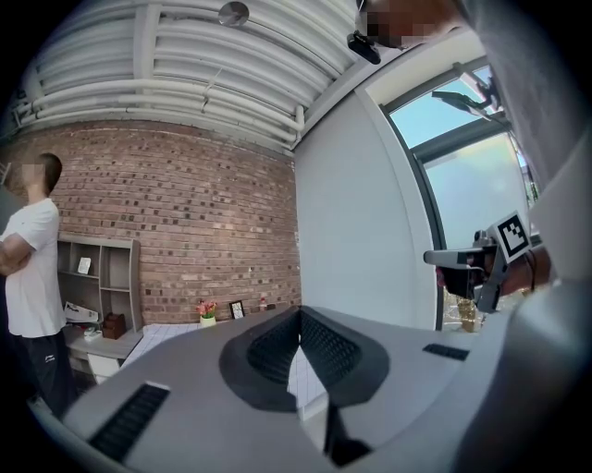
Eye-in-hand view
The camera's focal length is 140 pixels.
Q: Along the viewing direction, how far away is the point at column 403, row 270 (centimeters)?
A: Around 66.2 centimeters.
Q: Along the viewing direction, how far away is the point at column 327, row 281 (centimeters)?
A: Around 112.4 centimeters.
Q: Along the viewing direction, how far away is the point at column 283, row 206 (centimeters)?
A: Around 148.0 centimeters.
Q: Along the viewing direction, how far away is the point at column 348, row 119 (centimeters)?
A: Around 102.1 centimeters.
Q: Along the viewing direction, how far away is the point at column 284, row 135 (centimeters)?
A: Around 129.8 centimeters.
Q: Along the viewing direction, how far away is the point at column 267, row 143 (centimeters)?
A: Around 151.7 centimeters.
